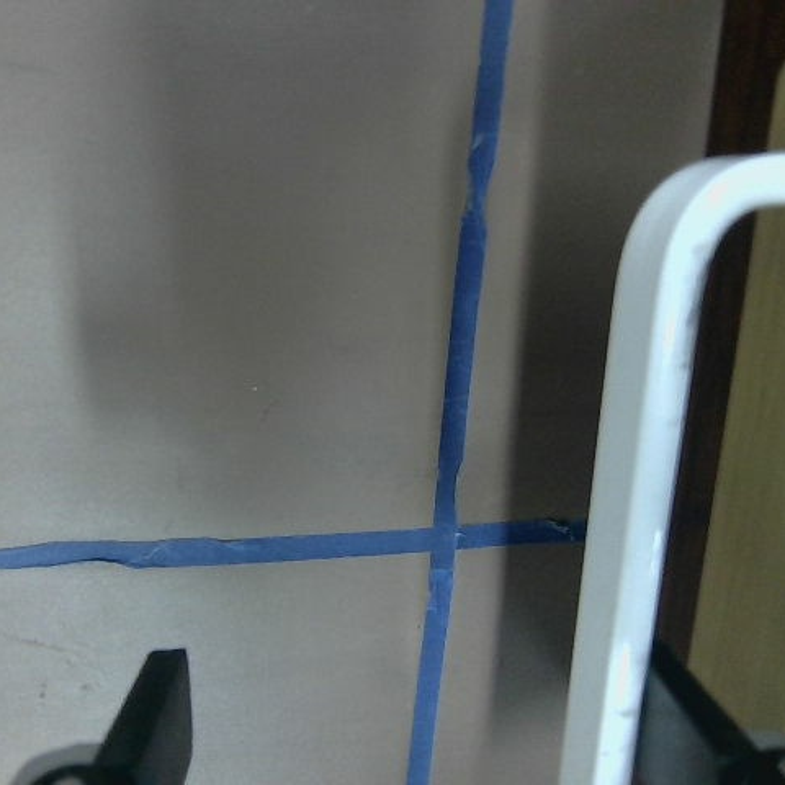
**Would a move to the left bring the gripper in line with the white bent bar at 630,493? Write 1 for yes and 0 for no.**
0

